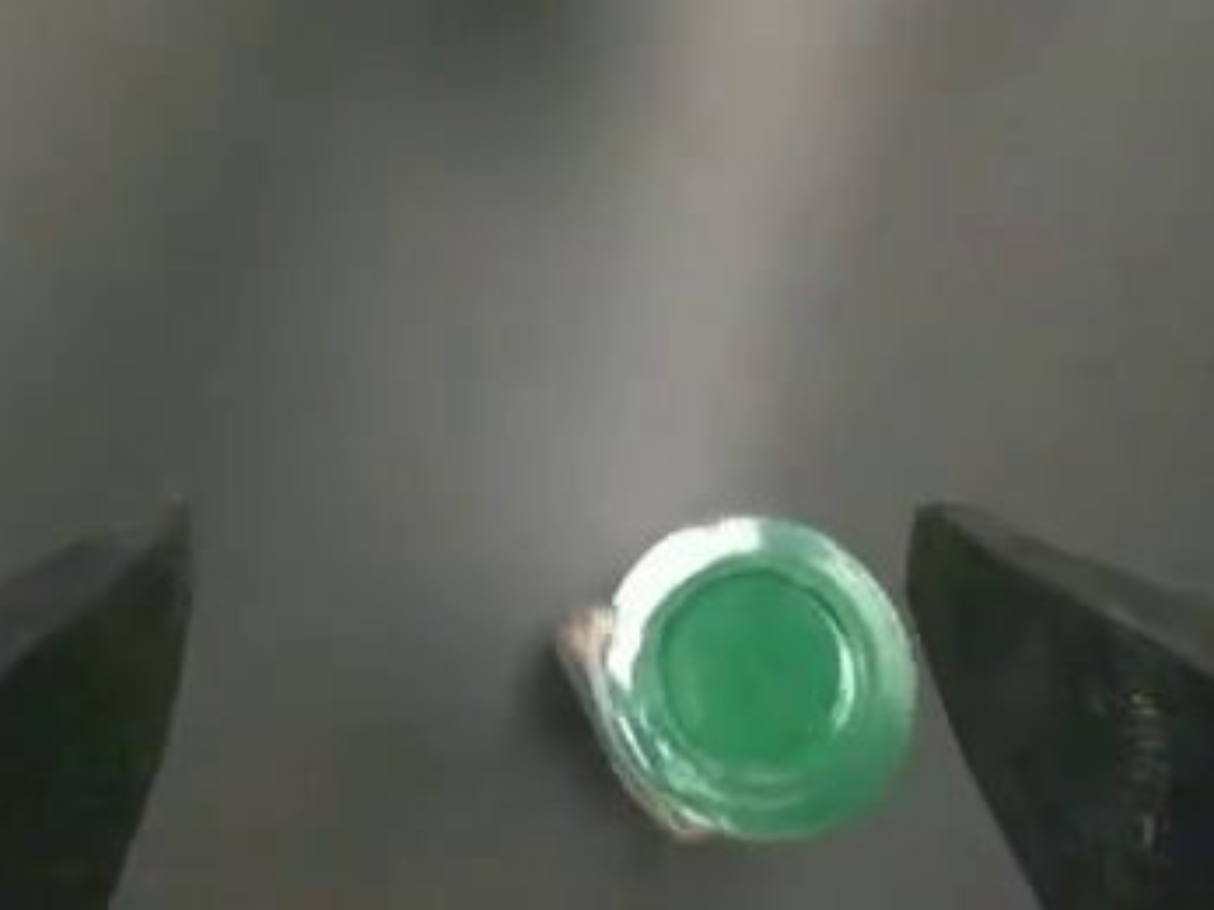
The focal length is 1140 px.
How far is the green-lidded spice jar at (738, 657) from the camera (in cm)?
15.5
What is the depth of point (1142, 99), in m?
0.295
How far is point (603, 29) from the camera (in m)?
0.307
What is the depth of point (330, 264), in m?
0.291
